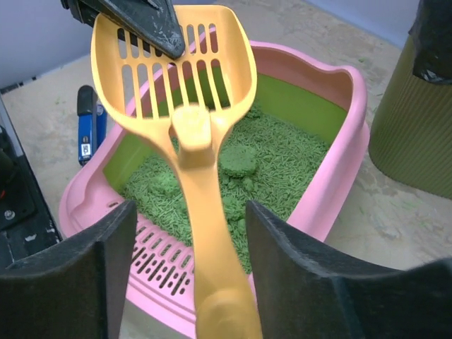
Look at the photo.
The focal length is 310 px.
sideways move to the litter box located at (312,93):
right: 161 millimeters
forward fingertip travel left to the litter box:
260 millimeters
sideways move to the yellow slotted plastic scoop:
right: 6 millimeters
